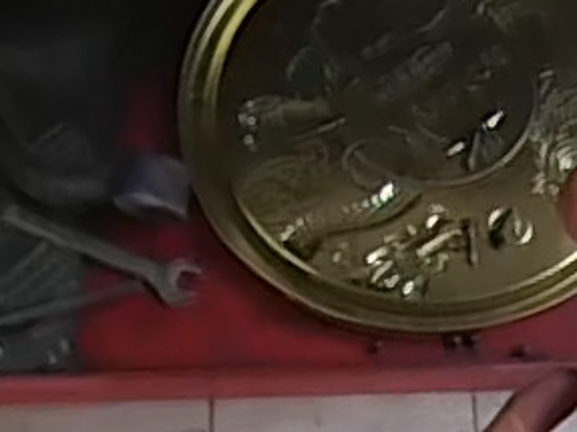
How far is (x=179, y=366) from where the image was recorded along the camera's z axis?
592 mm

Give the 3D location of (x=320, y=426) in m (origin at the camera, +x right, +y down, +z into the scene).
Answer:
(0.026, 0.159, 0.882)

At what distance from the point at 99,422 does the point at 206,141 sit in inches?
14.69

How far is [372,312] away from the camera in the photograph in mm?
571

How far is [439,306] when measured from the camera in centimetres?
56.4

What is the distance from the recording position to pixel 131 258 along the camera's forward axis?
0.604 meters

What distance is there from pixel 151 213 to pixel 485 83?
18.6 centimetres

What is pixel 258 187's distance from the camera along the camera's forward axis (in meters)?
0.604

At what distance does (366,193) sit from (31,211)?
17.3 cm

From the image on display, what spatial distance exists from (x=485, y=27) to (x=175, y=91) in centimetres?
17.1

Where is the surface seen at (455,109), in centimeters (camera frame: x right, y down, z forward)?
(8.9, -5.7, 61.0)

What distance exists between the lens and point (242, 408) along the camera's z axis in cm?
90.1

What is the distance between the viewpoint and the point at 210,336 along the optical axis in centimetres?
58.9

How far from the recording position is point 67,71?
68.2 centimetres

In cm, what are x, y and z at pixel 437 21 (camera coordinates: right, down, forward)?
(8.3, -10.9, 63.5)

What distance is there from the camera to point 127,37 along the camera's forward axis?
665 millimetres
